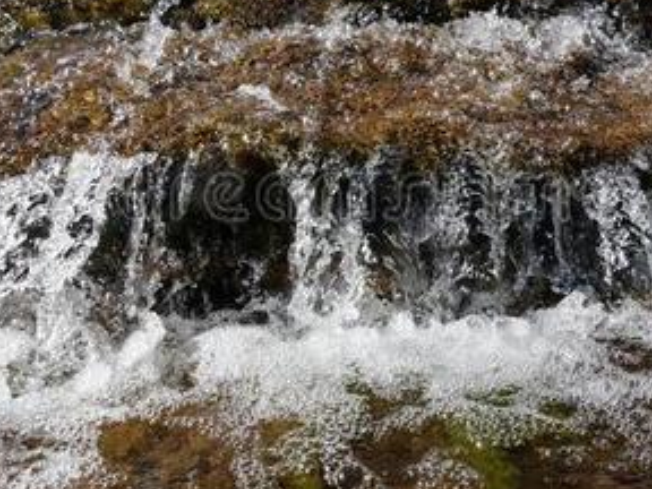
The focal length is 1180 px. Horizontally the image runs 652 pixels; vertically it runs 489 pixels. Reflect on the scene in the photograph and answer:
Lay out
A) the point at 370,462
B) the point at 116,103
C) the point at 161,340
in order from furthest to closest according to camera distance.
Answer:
1. the point at 116,103
2. the point at 161,340
3. the point at 370,462

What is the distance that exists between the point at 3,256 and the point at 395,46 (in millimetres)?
1493

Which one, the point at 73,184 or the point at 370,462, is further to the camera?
the point at 73,184

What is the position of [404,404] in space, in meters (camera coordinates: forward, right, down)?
(2.62, 0.17, 0.35)

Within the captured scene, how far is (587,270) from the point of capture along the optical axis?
3.23 metres

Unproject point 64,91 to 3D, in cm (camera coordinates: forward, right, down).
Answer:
(389, -86, -50)

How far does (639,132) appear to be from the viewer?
336 cm

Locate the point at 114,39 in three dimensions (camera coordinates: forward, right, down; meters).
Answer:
(4.39, -0.79, -0.76)

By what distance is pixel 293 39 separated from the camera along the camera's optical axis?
4.14 meters

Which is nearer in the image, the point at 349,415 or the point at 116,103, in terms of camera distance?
the point at 349,415

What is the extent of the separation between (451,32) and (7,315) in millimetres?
1826

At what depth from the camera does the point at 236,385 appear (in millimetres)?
2777

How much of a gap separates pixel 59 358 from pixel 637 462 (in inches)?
58.7

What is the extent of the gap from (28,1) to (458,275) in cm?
249

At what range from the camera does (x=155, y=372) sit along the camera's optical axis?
2899 mm

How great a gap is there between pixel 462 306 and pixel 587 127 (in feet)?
2.22

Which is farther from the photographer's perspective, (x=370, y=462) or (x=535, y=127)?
(x=535, y=127)

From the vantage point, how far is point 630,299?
10.4 feet

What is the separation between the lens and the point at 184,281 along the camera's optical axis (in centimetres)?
327

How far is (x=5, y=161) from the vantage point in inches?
138

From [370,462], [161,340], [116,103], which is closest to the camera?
[370,462]

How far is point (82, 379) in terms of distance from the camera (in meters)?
2.89

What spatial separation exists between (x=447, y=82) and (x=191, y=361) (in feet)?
4.33
